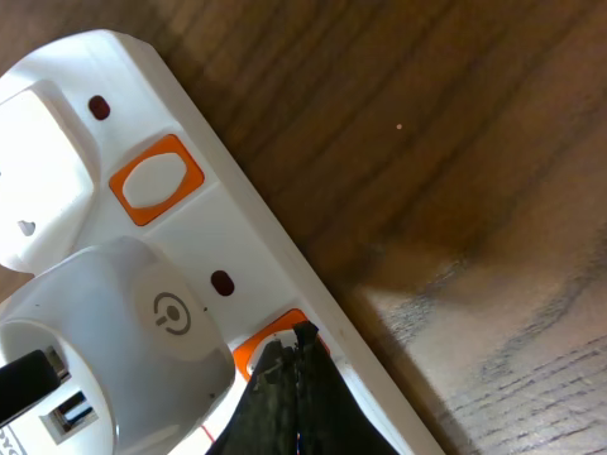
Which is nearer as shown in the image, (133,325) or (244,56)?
(133,325)

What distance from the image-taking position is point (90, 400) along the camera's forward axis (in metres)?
0.075

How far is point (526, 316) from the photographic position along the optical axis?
0.111 m

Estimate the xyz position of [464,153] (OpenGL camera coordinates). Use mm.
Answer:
(41, 19, -108)

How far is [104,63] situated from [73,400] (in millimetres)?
81

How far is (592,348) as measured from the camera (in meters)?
0.109

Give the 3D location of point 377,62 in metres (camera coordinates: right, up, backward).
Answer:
(0.019, 0.044, -0.109)

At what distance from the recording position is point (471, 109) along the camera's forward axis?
106 millimetres

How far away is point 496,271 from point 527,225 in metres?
0.014

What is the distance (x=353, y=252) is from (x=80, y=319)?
73 millimetres

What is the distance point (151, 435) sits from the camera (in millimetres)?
78

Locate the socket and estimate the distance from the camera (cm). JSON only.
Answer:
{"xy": [197, 240], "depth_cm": 10.4}

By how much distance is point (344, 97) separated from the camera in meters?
0.113

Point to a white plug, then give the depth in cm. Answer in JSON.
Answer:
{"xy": [20, 178], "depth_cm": 10.8}

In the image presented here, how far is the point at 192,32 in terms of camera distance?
0.120 metres

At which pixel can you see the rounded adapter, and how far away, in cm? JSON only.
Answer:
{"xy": [122, 330], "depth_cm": 7.6}

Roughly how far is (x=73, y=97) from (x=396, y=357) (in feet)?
0.375

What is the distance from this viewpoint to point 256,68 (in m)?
0.118
